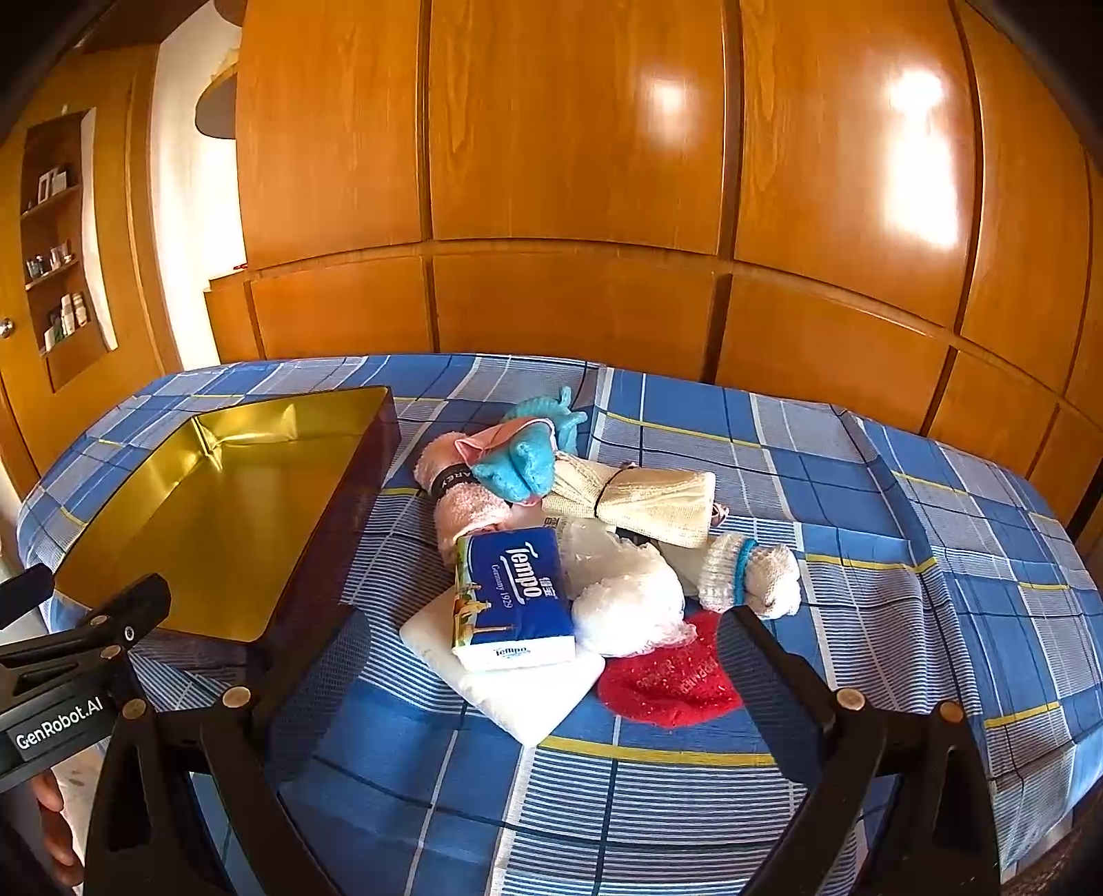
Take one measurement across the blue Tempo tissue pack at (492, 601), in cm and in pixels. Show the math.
Real span ≈ 5.0 cm
Edges: (454, 605), (562, 594)
Span in the image = √((562 − 454)² + (605 − 594)²) = 109 px
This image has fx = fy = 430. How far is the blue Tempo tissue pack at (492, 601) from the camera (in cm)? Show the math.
Distance from the camera = focal length × real span ÷ span in the image = 430 × 5.0 ÷ 109 = 19.7 cm
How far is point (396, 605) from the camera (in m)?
0.233
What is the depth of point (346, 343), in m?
0.599
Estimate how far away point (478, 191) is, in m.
0.431
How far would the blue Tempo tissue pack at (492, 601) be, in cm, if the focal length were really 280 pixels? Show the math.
Distance from the camera = focal length × real span ÷ span in the image = 280 × 5.0 ÷ 109 = 12.8 cm
